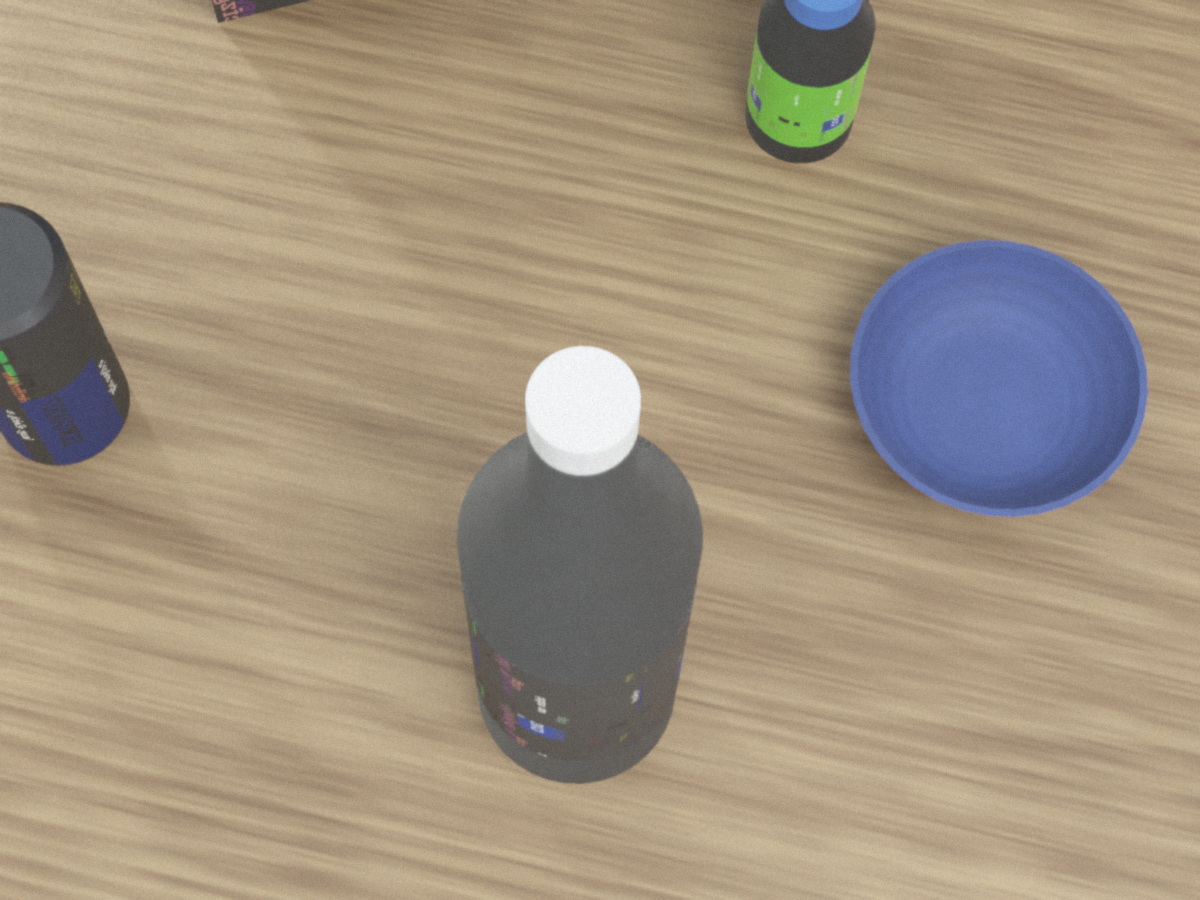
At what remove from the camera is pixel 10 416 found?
34.29 inches

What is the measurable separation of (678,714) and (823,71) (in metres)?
0.253

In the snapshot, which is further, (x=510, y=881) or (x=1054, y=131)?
(x=1054, y=131)

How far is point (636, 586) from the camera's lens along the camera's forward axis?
2.273 feet

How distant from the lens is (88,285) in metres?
0.950

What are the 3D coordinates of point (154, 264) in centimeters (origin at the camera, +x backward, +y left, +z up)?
(-95.4, 18.1, 7.6)

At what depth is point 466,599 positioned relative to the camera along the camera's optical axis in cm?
74.3

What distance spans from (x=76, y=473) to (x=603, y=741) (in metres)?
0.249

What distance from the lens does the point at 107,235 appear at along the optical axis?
95.8 centimetres

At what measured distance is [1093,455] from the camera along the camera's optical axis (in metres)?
0.915

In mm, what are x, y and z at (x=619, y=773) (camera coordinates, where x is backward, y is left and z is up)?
(-883, -7, -122)

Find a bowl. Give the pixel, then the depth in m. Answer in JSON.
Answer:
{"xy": [998, 378], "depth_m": 0.938}

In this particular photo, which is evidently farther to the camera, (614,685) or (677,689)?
(677,689)

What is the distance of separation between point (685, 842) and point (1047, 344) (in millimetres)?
249

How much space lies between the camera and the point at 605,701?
2.515ft

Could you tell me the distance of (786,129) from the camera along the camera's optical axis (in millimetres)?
949

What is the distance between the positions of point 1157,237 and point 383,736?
376 millimetres

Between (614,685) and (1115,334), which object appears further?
(1115,334)
